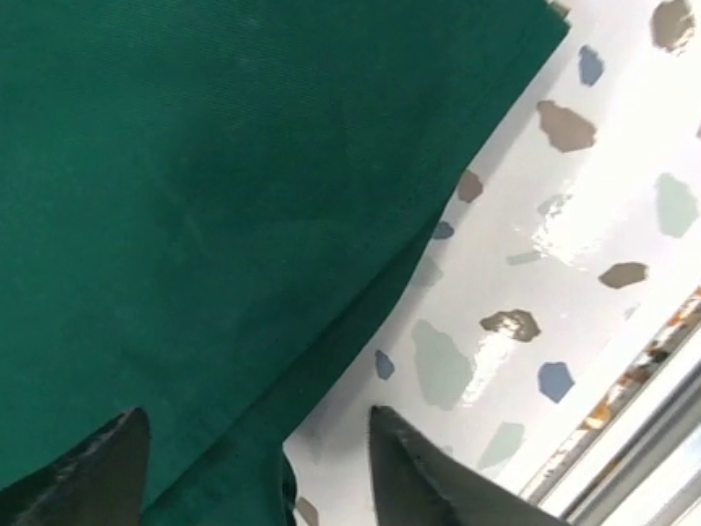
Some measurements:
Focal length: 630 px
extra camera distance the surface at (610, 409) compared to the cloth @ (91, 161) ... 6.1 centimeters
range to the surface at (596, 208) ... 21.4 centimeters
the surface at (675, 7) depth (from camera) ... 19.9 centimeters
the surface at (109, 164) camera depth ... 16.5 centimeters
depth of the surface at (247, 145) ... 16.0 centimeters
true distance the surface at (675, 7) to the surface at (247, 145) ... 13.5 centimeters
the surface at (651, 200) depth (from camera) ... 21.1 centimeters
